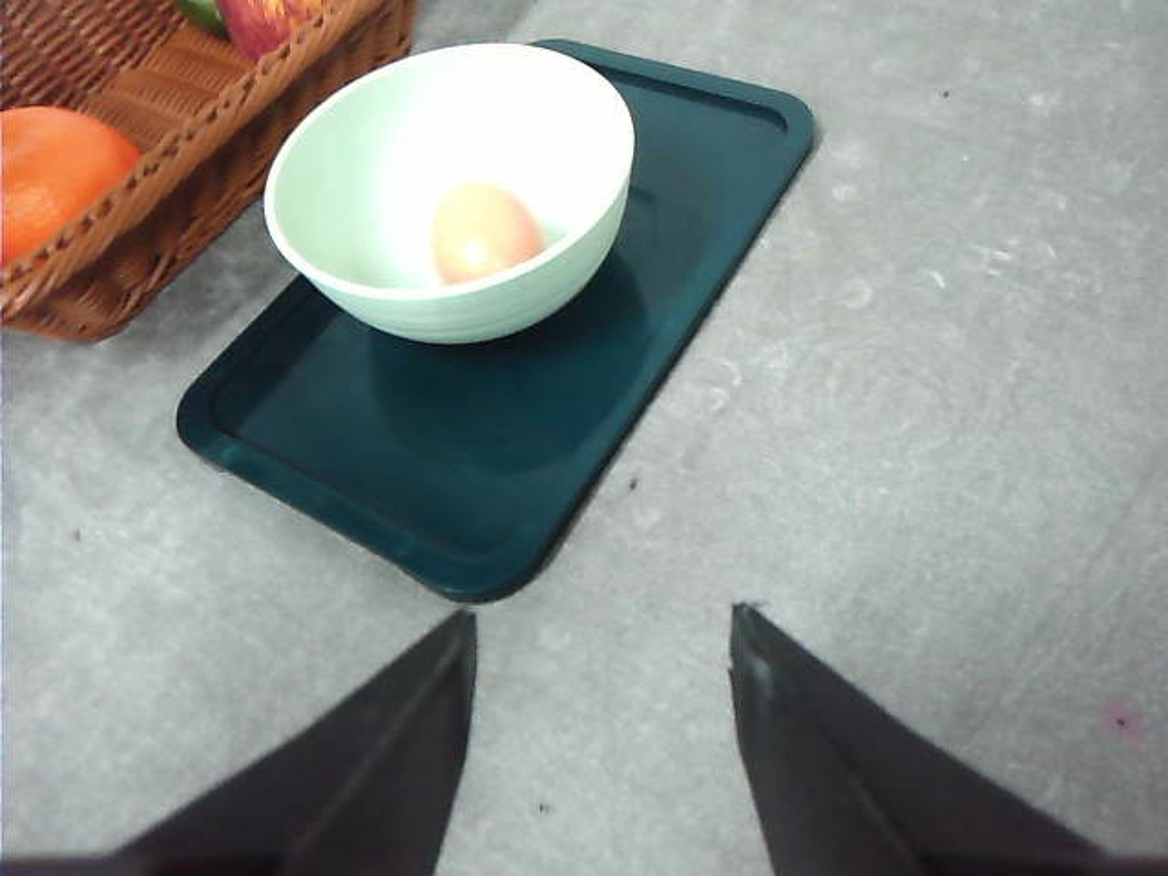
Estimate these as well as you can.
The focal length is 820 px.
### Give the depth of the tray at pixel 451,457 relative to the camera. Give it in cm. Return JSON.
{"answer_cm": 29.8}

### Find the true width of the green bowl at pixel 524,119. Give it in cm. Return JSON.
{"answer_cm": 12.7}

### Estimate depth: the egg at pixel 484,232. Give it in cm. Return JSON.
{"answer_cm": 31.6}

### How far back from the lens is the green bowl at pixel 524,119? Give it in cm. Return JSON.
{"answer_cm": 33.8}

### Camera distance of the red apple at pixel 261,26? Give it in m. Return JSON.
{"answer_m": 0.377}

